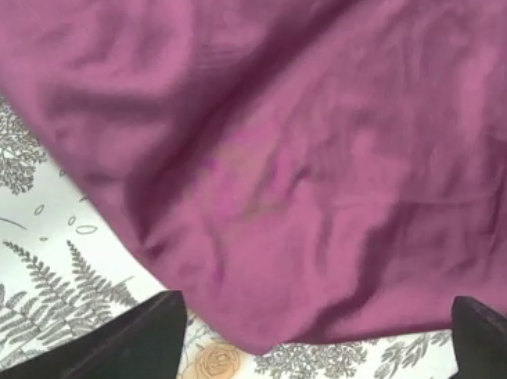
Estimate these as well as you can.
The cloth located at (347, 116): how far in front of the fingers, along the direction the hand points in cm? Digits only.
18.0
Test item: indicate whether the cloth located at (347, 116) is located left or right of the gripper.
right
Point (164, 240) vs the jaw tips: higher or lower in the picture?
higher
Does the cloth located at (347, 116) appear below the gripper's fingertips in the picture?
no
